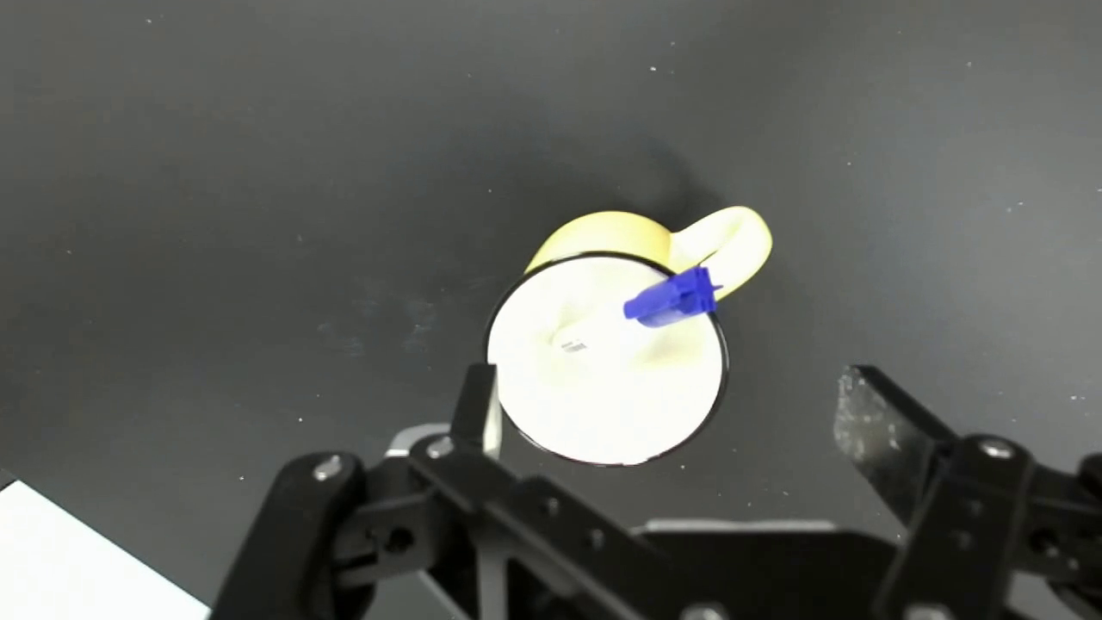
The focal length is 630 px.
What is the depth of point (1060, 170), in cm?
28.1
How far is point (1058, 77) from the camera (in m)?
0.27
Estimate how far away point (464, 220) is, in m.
0.33
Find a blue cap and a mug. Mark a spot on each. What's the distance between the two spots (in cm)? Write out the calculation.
Blue cap: at (678, 298), depth ≈ 21.2 cm
Mug: at (606, 410), depth ≈ 25.8 cm
Offset across the image ≈ 4.9 cm
Depth offset = 25.8 - 21.2 = 4.6 cm
Straight-line distance = sqrt(offset across the image^2 + depth offset^2) = sqrt(4.9^2 + 4.6^2) = 6.7 cm
